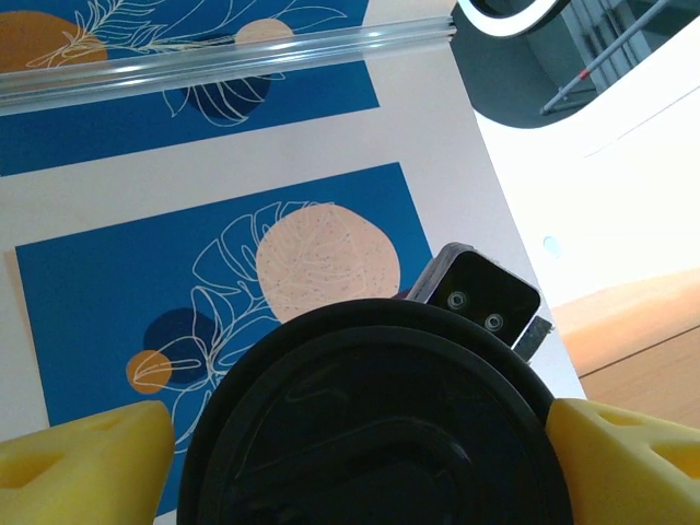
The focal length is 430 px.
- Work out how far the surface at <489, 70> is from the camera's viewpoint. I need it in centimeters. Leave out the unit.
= 207.1
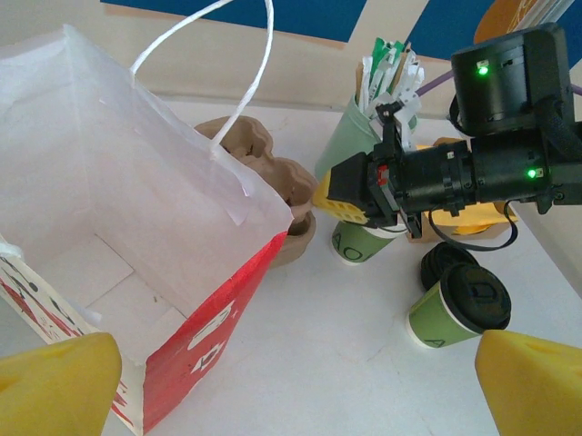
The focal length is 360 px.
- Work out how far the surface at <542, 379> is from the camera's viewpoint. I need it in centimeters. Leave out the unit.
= 7.1
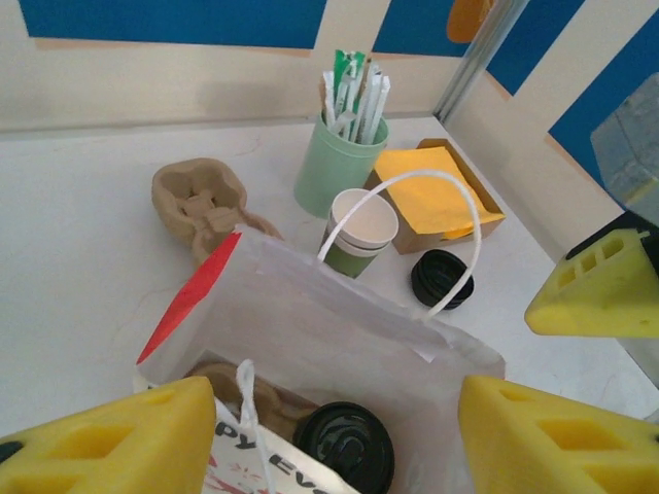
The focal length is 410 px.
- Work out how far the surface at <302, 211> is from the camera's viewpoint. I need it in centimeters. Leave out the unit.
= 65.2
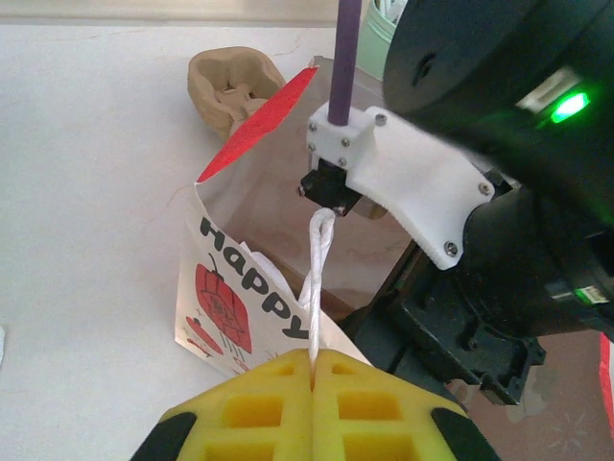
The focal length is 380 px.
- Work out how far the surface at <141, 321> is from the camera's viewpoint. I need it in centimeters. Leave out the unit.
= 36.4
